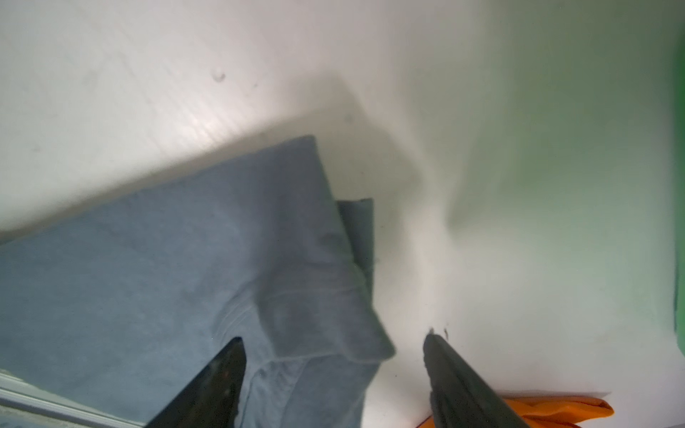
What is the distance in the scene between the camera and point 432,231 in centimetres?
12.3

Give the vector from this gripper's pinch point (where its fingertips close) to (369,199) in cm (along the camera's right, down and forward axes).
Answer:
(1.4, -5.6, 1.5)

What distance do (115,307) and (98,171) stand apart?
68 mm

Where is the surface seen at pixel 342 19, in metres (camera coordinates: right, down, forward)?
(0.001, -0.054, 0.073)

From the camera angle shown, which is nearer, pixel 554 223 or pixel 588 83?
pixel 588 83

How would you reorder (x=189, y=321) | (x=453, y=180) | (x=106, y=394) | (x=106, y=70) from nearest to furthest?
(x=106, y=70) → (x=453, y=180) → (x=189, y=321) → (x=106, y=394)

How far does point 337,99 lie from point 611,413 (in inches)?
17.06

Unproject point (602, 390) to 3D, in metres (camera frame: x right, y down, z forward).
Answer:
(0.295, 0.188, 0.268)

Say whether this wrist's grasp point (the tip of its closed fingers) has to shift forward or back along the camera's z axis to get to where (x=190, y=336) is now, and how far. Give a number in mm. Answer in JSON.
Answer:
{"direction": "forward", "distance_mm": 40}

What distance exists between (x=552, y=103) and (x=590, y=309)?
0.167 m

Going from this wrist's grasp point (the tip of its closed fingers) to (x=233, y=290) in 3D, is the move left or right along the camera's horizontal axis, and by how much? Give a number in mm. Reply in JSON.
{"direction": "left", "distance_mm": 53}

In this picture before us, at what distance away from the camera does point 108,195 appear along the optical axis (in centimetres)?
9.6

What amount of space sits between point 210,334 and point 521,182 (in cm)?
17.7

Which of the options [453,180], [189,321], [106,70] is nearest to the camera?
[106,70]

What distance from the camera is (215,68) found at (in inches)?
3.02

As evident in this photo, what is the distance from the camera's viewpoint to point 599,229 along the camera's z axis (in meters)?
0.129

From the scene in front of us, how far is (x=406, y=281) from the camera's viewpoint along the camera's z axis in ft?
0.474

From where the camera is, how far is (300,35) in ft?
0.243

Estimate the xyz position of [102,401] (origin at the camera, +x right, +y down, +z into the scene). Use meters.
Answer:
(-0.161, 0.122, 0.163)

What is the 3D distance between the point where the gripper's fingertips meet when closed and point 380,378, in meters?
0.159

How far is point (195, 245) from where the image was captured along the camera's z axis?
0.106 metres

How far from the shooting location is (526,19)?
0.249 ft

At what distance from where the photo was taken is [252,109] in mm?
85

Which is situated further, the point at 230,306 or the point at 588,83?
the point at 230,306

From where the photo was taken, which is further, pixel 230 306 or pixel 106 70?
pixel 230 306

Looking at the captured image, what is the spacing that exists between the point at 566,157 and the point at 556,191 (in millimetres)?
16

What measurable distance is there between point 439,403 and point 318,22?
0.126 metres
